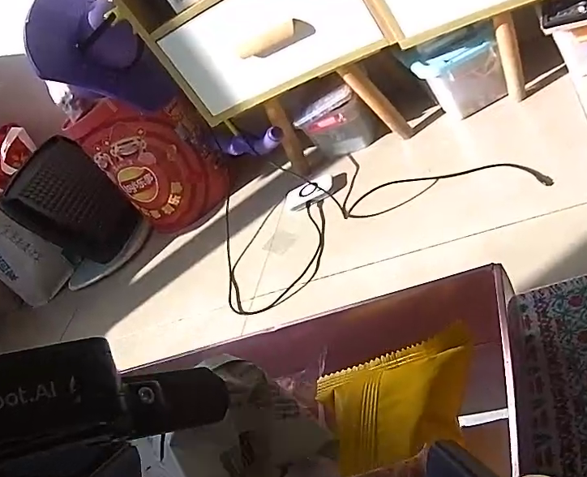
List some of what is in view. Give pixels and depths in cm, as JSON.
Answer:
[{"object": "box", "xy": [370, 304], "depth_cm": 25.2}, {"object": "yellow bag", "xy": [402, 393], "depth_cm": 20.3}]

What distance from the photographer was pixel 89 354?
129 millimetres

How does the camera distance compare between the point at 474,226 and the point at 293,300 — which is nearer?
the point at 474,226

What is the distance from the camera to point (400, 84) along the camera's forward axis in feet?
3.499

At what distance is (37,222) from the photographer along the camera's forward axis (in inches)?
50.37

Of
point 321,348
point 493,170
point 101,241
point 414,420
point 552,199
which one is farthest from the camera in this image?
point 101,241

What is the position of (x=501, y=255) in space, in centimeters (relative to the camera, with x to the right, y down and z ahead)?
(26.5, 1.8, 74.2)

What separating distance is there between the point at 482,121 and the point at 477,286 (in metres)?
0.826

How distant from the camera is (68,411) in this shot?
12.0cm

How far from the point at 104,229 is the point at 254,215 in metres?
0.400

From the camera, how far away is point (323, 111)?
1.078m

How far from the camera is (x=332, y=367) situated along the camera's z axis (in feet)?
0.880

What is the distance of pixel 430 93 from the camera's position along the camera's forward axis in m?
1.090

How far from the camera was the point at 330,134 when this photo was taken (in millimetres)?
1115

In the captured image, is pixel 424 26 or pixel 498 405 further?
pixel 424 26

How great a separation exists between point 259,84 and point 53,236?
2.002ft

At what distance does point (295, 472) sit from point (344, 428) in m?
0.025

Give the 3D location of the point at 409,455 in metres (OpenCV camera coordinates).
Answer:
(0.038, 0.069, 0.183)
